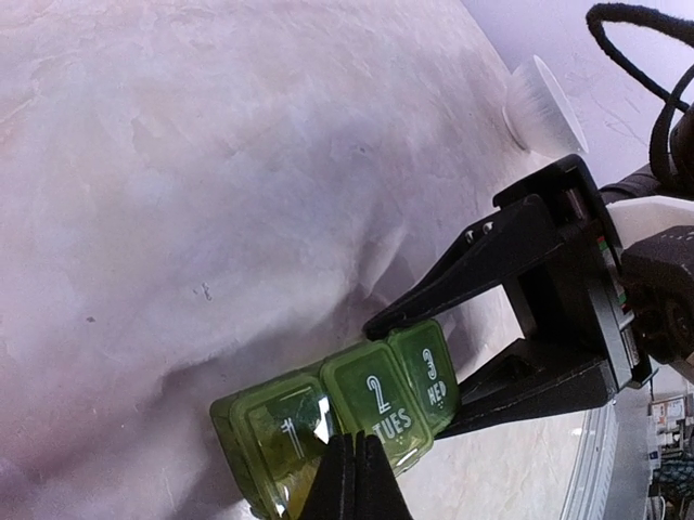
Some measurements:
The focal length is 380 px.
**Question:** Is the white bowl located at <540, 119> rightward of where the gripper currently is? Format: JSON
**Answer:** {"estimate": true}

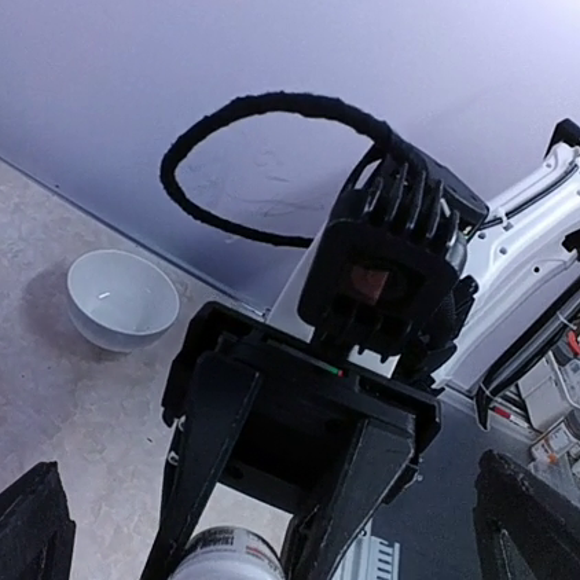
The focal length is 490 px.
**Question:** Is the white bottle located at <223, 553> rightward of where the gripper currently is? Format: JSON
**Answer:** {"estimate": false}

